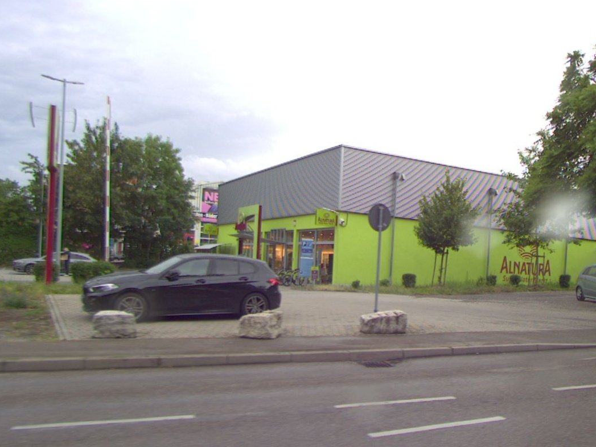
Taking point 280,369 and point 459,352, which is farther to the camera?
point 459,352

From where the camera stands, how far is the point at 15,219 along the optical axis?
167 ft

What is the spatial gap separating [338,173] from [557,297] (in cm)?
1371

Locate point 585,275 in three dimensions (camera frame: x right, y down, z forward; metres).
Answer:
(12.10, 2.08, 22.19)

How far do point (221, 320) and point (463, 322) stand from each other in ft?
18.3

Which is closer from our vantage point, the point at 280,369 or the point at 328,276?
the point at 280,369

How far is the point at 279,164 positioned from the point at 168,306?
2694cm

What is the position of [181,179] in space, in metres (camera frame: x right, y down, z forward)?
(-11.02, -4.03, 56.97)

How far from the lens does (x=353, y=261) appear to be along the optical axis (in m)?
31.2

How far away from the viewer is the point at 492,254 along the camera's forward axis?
3558 centimetres

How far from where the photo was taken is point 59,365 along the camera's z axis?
8177mm

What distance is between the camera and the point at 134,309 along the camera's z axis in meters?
12.0

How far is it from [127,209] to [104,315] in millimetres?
42924

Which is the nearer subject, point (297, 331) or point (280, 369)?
point (280, 369)

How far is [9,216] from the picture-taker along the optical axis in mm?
50078

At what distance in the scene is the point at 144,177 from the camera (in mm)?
56073

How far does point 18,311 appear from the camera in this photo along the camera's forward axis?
12386 mm

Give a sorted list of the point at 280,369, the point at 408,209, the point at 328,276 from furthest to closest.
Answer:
the point at 408,209 → the point at 328,276 → the point at 280,369

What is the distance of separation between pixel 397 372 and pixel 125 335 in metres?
4.97

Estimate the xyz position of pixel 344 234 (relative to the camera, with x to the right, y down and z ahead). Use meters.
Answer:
(2.59, 0.57, 31.02)

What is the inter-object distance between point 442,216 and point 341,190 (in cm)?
663

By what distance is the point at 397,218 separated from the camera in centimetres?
3252

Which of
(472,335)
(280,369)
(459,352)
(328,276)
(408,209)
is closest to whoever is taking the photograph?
(280,369)
